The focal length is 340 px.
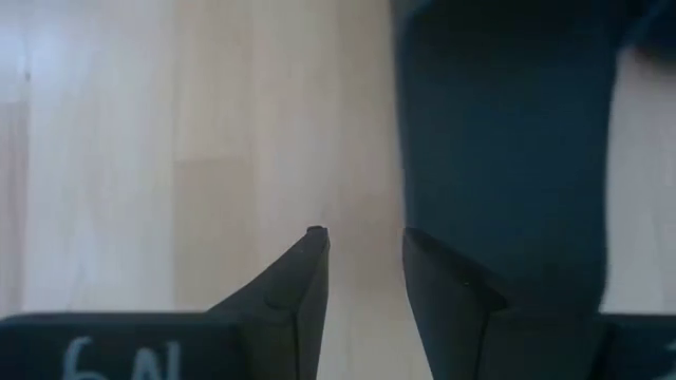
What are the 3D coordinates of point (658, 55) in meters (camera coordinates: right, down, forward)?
(0.147, -0.062, 0.156)

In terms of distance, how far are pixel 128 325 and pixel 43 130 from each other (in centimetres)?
24.0

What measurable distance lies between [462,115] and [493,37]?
0.040 metres

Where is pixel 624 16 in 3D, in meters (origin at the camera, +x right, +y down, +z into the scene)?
(0.134, -0.081, 0.158)

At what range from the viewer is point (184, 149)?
7.53 inches

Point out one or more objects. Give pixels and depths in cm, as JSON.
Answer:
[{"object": "black slide", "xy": [507, 138], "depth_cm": 16.2}]

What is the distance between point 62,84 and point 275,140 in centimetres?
14.1

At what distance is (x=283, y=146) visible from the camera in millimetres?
183

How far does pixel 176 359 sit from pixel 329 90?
0.529 feet

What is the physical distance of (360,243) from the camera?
17.3 cm

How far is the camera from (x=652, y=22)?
156mm

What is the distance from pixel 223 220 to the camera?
18.5cm

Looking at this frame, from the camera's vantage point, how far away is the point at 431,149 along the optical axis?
16.8 cm

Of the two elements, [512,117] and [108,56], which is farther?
[108,56]

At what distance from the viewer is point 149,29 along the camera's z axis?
199 millimetres

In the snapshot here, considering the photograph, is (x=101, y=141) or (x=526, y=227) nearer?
(x=526, y=227)

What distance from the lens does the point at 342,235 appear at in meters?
0.175
